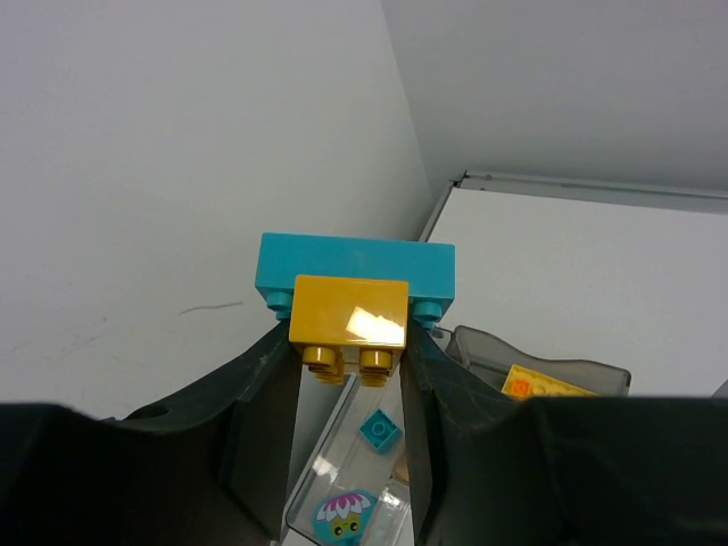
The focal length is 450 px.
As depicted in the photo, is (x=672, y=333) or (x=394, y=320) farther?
(x=672, y=333)

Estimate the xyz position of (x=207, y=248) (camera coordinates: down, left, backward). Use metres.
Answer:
(-0.028, 0.149, -0.413)

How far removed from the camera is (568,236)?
556 mm

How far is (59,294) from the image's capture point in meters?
0.31

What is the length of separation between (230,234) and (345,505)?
278 millimetres

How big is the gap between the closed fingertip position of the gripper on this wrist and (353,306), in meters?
0.03

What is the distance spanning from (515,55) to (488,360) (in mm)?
380

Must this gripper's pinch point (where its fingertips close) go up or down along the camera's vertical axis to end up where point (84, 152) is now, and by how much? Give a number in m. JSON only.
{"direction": "up", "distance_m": 0.105}

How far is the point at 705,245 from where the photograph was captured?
1.616ft

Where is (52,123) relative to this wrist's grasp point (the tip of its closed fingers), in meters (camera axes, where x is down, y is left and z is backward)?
(-0.119, 0.201, -0.140)

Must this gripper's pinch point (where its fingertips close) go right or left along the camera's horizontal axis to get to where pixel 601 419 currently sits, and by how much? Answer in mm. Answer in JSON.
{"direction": "right", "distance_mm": 23}

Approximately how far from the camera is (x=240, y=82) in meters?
0.41

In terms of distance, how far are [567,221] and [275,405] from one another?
0.55m

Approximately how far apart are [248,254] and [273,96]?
0.533 feet

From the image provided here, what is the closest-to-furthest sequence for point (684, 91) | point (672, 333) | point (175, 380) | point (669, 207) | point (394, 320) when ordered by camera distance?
point (394, 320)
point (175, 380)
point (672, 333)
point (684, 91)
point (669, 207)

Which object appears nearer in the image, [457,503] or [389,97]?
[457,503]

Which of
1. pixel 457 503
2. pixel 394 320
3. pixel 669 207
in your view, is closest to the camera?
pixel 457 503

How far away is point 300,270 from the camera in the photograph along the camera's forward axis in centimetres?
13.7

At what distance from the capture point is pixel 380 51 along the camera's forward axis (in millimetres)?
597

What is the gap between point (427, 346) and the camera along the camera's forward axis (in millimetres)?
114

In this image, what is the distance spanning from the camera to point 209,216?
1.342 feet

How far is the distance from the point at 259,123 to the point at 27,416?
0.44 m

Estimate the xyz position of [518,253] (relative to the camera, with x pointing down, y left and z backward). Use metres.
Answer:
(-0.033, -0.192, -0.564)

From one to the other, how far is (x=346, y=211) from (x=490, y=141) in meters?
0.26

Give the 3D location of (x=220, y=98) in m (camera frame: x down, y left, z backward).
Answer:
(-0.161, 0.131, -0.395)

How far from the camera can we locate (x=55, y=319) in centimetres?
31.1

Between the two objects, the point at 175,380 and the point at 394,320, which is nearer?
the point at 394,320
